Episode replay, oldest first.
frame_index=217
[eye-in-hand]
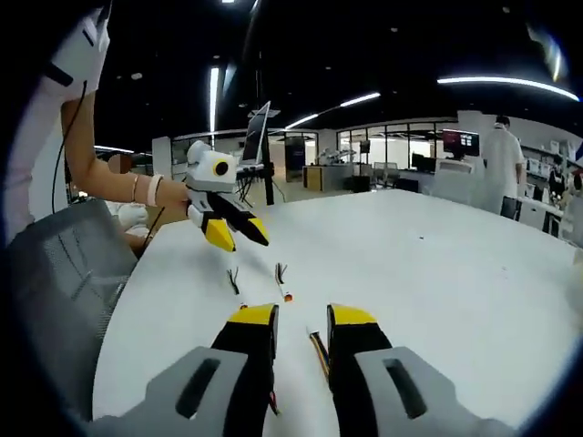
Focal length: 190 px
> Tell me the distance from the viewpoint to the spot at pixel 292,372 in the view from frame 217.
Around 0.129 m.
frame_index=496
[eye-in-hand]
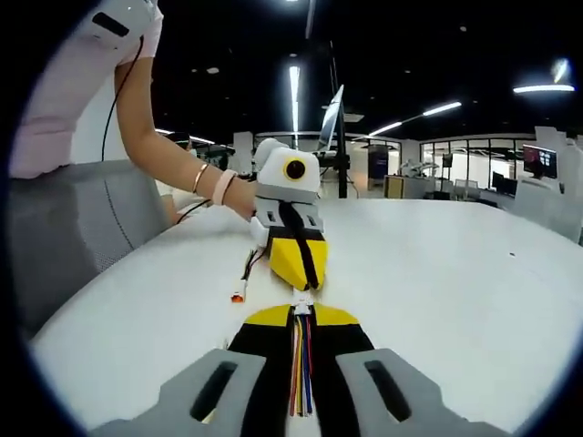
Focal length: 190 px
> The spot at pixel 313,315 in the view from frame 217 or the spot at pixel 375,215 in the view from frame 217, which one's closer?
The spot at pixel 313,315 in the view from frame 217.
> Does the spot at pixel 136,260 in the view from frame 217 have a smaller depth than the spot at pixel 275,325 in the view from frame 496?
No.
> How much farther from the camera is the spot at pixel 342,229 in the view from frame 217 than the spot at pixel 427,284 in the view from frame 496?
0.307 m.
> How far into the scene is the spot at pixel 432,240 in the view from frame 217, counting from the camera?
Around 0.360 m.
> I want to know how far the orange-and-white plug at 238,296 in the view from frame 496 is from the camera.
Around 0.145 m.
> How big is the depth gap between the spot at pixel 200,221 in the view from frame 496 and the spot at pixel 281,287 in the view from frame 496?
Around 0.221 m.
